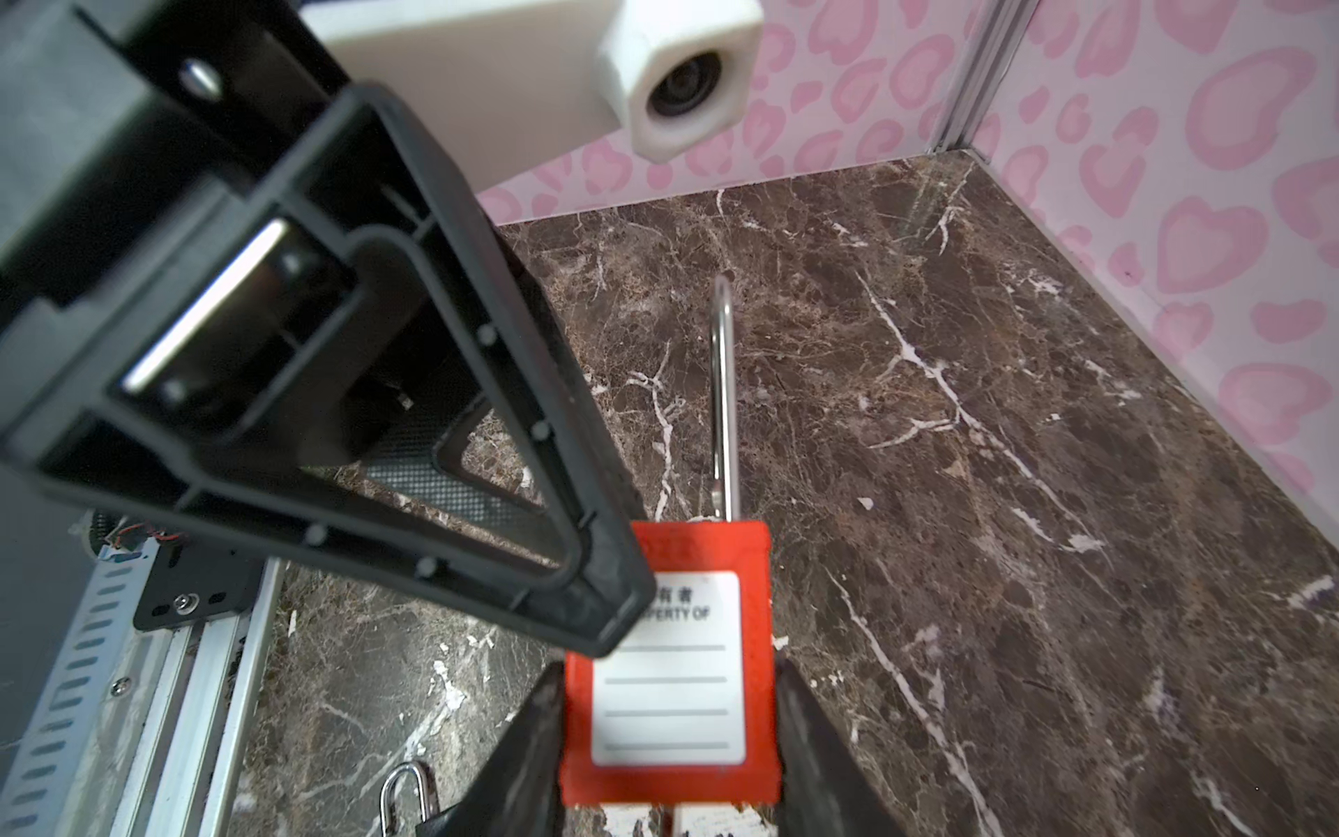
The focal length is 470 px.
### With +z pointing forward from the camera, does the white label at x=667, y=702 have the greater z coordinate compared with the lock at x=402, y=768?
no

### The lock at x=402, y=768 gets reached by a sideways scan starting at the image centre if the scan goes which way, right or left?
left

### If a bug swapped left and right in a detector, which object would it wrongly call the left one, the lock at x=402, y=768 or the white label at x=667, y=702?
the white label

### Suppose a lens blur is added that grows stronger with distance from the camera. Which of the lock at x=402, y=768 or the white label at x=667, y=702 would be more blurred?
the lock

